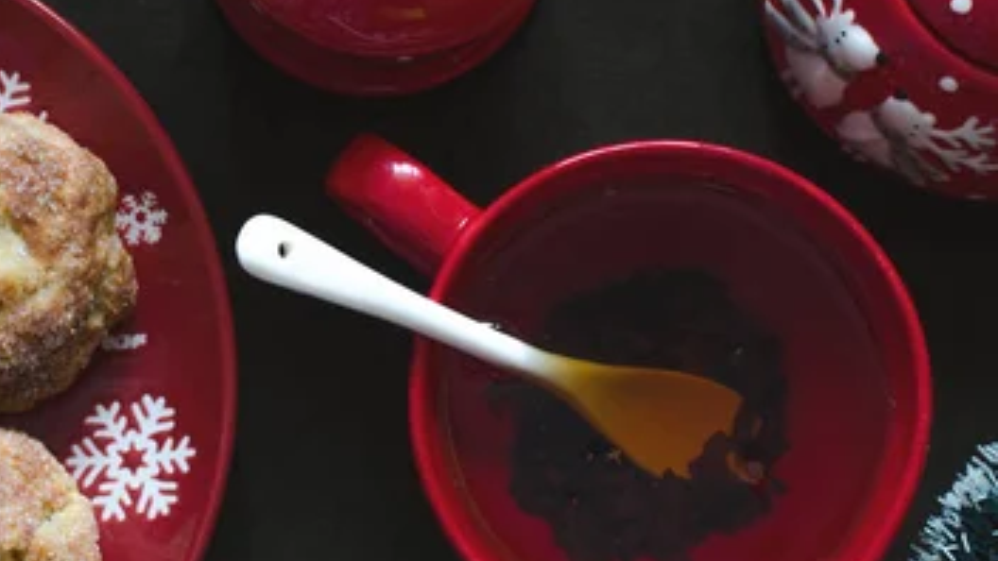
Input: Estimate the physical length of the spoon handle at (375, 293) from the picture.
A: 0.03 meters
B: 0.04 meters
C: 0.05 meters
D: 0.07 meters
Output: D
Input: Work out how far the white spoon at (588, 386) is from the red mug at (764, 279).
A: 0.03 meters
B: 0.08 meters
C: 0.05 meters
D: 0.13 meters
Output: C
